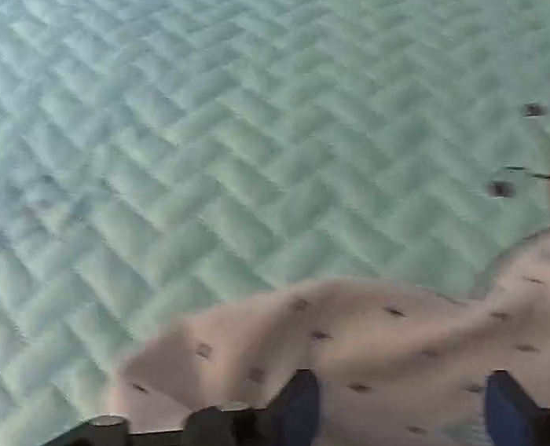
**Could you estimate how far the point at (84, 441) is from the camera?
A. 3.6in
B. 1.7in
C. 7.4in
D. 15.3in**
A. 3.6in

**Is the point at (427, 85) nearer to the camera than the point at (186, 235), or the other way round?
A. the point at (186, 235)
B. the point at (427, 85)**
A. the point at (186, 235)

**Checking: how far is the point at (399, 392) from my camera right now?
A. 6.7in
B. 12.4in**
A. 6.7in

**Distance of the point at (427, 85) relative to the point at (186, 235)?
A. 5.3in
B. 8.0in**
A. 5.3in

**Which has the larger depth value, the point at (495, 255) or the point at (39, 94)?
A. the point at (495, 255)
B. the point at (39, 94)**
B. the point at (39, 94)

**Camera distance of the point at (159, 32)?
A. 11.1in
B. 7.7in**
A. 11.1in

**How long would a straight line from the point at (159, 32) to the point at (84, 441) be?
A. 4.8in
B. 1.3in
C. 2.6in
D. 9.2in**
D. 9.2in

